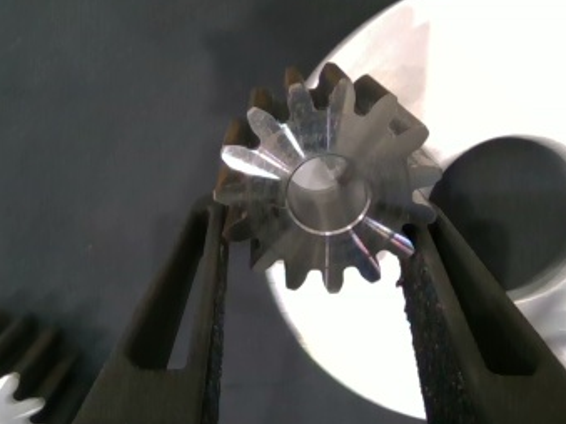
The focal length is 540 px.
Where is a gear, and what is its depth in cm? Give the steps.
Location: (326, 197)
Edges: (257, 241), (411, 115)
Size in the image = sqrt((411 - 257)**2 + (241 - 115)**2) = 199 px
Real size ~ 3.8 cm
Depth = focal length * real size / size in the image = 540 * 3.8 / 199 = 10.3 cm
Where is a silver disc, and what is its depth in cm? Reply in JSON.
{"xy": [501, 50], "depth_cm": 14.4}
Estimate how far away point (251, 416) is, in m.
0.189
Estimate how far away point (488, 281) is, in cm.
9.4
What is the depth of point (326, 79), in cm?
11.3
